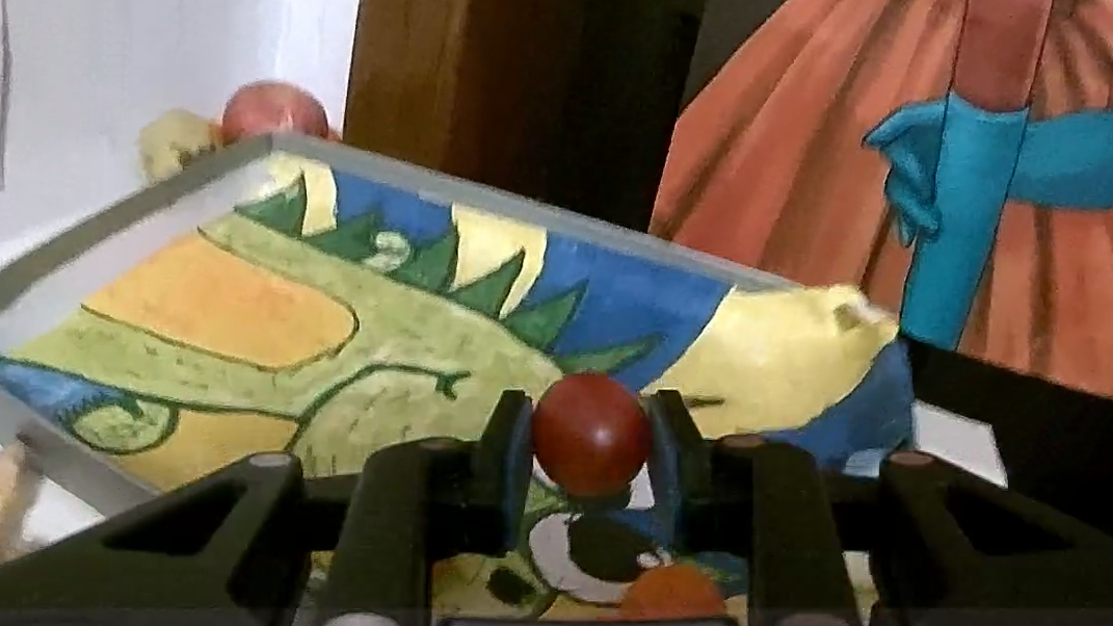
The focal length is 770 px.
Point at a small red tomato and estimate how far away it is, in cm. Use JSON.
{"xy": [590, 429], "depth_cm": 14.1}
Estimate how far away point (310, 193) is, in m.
0.415
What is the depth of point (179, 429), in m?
0.242
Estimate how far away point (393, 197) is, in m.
0.413
